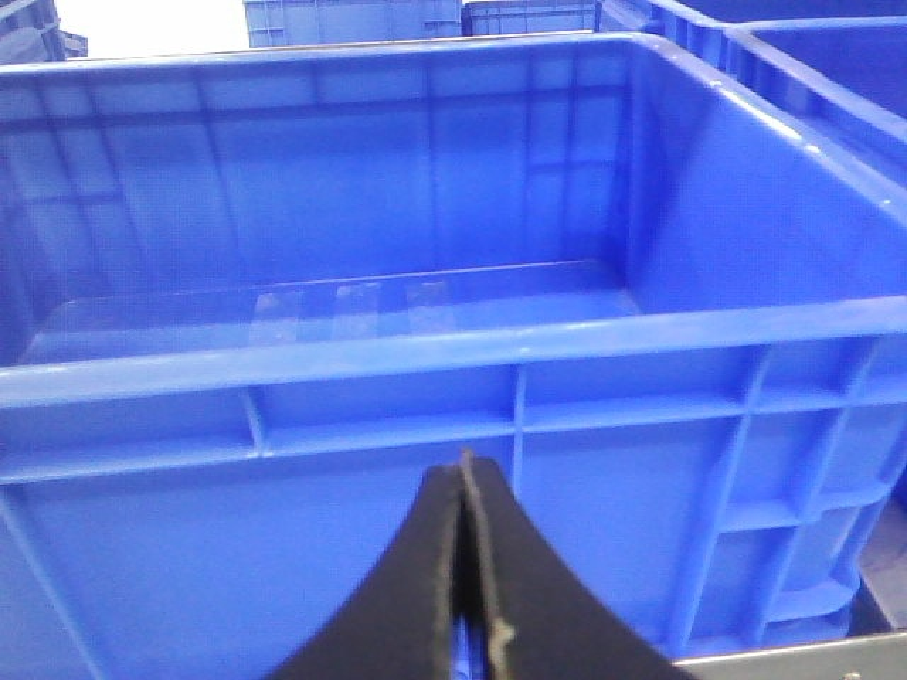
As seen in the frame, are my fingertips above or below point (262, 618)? Above.
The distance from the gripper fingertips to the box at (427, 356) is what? About 0.060 meters.
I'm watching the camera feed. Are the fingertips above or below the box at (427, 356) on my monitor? Below.
